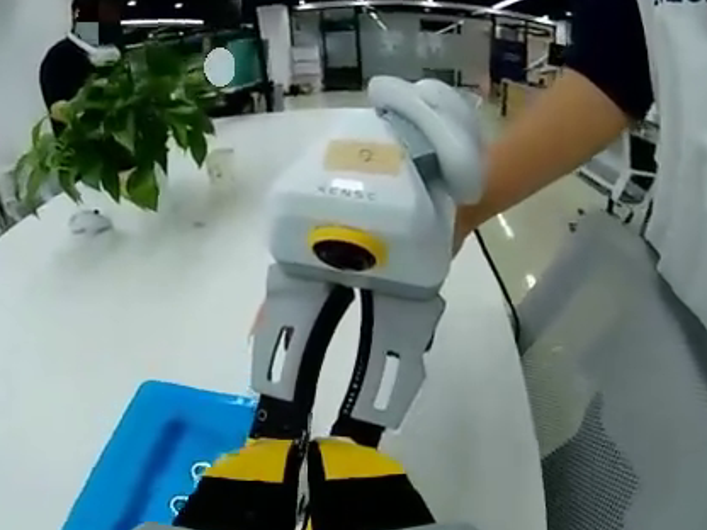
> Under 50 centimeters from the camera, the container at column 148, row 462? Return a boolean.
true
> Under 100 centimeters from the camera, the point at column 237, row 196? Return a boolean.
true
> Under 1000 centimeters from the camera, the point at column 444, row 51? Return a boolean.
true
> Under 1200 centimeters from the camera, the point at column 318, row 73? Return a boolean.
true
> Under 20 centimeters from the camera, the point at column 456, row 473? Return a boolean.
false
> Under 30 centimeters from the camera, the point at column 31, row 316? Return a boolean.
false
